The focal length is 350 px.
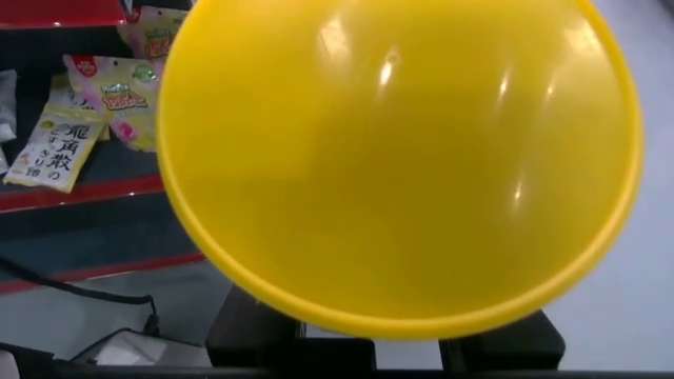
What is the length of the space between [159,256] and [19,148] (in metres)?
0.462

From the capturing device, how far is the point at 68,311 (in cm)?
102.7

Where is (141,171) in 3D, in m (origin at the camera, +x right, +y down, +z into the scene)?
(-0.410, -0.042, 0.728)

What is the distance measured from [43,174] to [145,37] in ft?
1.106

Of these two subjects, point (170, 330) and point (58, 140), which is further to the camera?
point (170, 330)

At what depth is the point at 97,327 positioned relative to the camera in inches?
40.08

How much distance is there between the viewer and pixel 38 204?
702mm

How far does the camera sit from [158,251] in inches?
41.66

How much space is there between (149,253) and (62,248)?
0.820 ft

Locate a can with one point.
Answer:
(400, 158)

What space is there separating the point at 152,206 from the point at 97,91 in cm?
54.8

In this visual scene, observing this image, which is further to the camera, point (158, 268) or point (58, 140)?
point (158, 268)

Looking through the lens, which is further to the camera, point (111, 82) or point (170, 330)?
point (170, 330)

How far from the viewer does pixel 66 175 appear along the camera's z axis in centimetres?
68.0

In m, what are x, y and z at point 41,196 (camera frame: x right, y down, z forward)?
(-0.597, 0.011, 0.699)

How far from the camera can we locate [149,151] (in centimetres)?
73.9

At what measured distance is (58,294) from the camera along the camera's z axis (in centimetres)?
103.9

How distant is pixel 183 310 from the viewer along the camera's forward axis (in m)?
1.090
